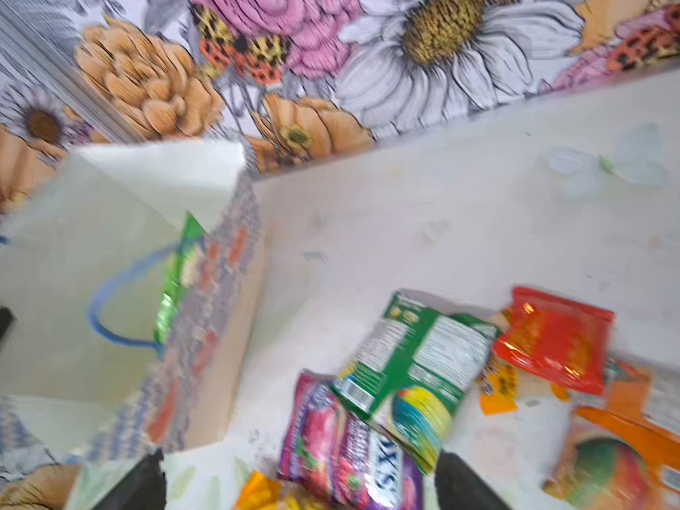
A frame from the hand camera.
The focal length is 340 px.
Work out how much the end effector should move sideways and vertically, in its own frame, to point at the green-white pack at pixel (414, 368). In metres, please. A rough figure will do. Move the gripper 0.12 m to the right and 0.15 m down.
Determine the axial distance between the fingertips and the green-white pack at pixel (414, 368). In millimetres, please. 215 mm ahead.
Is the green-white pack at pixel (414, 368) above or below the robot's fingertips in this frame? The green-white pack at pixel (414, 368) appears above the robot's fingertips in the frame.
